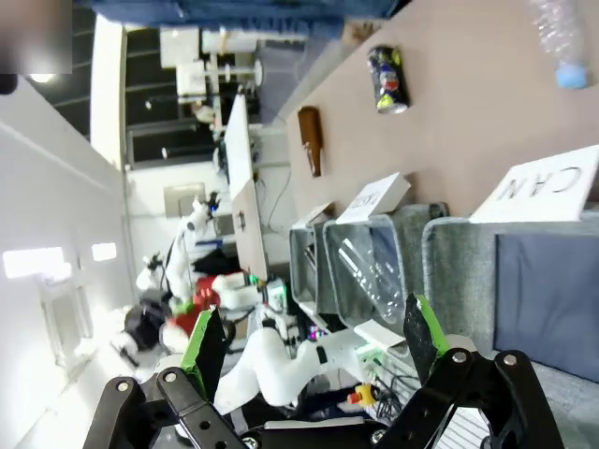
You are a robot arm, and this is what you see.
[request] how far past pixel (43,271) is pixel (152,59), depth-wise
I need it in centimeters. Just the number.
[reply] 312
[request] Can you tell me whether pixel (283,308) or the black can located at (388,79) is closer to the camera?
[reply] black can located at (388,79)
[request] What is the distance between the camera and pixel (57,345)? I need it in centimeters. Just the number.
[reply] 217
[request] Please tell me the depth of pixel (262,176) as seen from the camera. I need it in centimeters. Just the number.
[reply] 308
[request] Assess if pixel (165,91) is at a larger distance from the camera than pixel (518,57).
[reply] Yes
